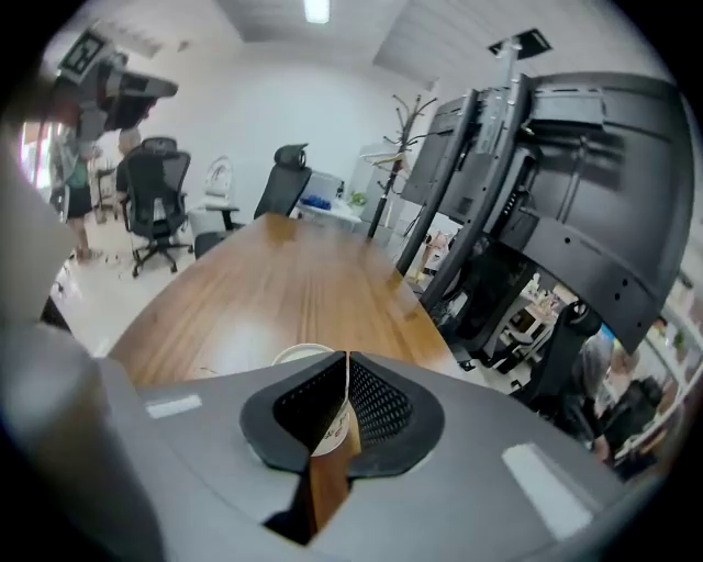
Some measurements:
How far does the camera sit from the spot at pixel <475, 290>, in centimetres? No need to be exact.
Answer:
82 cm
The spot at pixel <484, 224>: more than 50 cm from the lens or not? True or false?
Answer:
false
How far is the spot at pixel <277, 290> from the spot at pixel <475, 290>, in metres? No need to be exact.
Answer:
1.00 m
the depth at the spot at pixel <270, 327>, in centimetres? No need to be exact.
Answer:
24 cm
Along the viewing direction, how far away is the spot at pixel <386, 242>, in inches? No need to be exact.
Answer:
76 in
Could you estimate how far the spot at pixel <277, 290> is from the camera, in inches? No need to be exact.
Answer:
13 in
